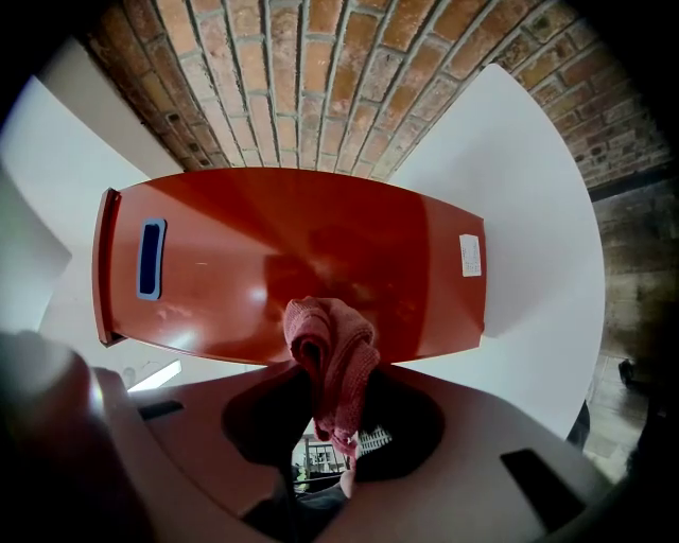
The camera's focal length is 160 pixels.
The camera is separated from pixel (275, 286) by 12 centimeters.
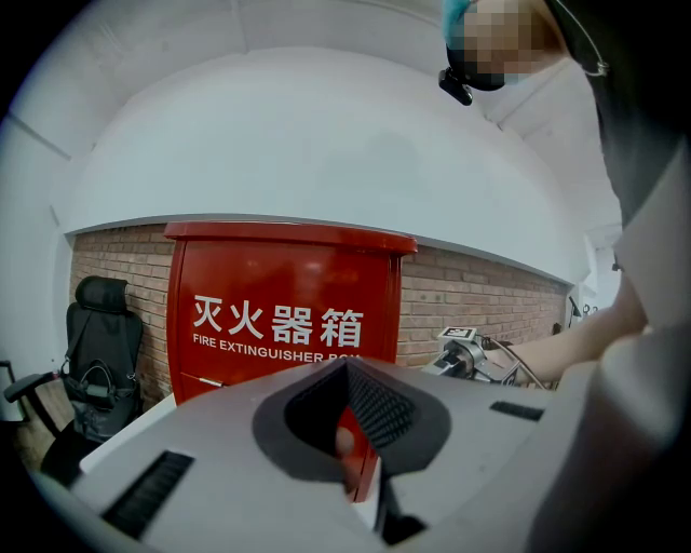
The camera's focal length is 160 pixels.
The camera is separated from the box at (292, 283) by 18 centimeters.
